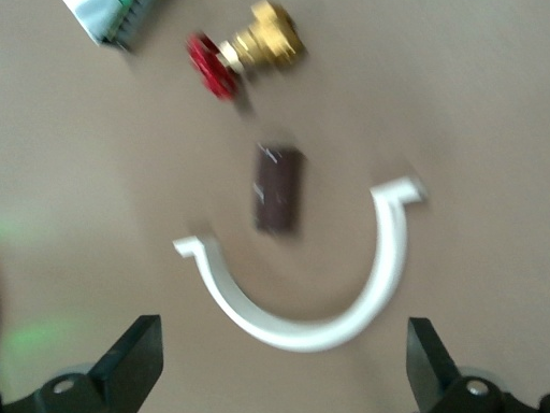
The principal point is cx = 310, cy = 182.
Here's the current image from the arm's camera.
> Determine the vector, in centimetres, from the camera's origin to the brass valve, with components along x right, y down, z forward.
(-4.4, -9.4, 29.4)
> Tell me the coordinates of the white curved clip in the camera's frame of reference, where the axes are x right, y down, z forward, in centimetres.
(-0.2, 10.5, 28.3)
